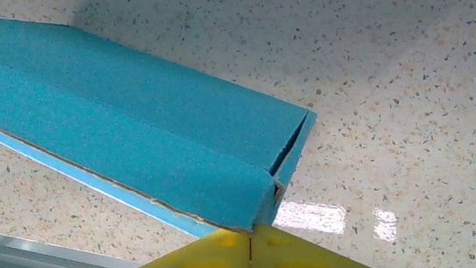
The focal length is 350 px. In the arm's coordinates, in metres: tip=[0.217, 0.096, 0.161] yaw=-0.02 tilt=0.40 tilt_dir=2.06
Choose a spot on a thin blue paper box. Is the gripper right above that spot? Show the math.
Thin blue paper box: pixel (198, 150)
Going straight down, the gripper lands at: (294, 140)
Error right in the picture ≈ -0.020 m
Error up in the picture ≈ 0.021 m (measured parallel to the ground, though from here the point appears below the landing spot)
Picture right, in the arm's axes = (cos(yaw), sin(yaw)) = (cos(-0.02), sin(-0.02)) = (1.000, -0.020)
Picture up, in the arm's axes = (-sin(yaw), cos(yaw)) = (0.020, 1.000)
Move = error right · picture right + error up · picture up = -0.020 · (1.000, -0.020) + 0.021 · (0.020, 1.000) = (-0.020, 0.021) m
Goal = tip + move = (0.217, 0.096) + (-0.020, 0.021) = (0.197, 0.117) m
Length of the move = √((-0.020)² + 0.021²) = 0.029 m
Lined up (within 0.02 m)? 0.029 ≥ 0.02, so no
